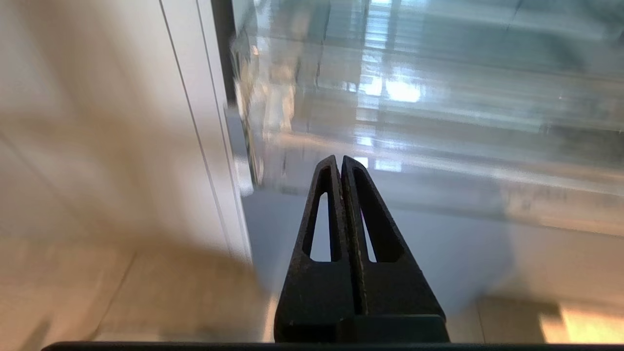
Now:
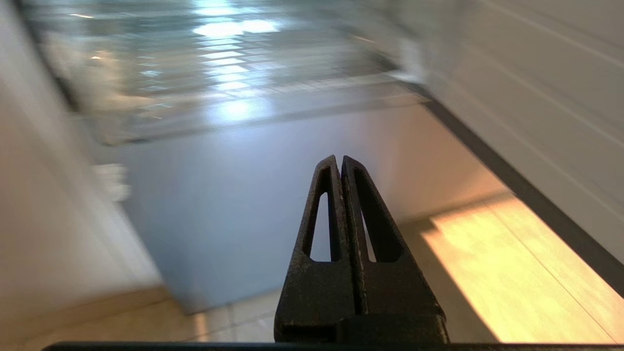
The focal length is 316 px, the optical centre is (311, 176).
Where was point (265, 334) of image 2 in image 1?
hidden
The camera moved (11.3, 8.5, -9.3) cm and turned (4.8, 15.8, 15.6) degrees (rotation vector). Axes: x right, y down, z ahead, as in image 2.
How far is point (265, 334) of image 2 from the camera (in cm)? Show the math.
Same point in image 1: hidden, so can't triangulate
Estimated depth ≈ 97.3 cm
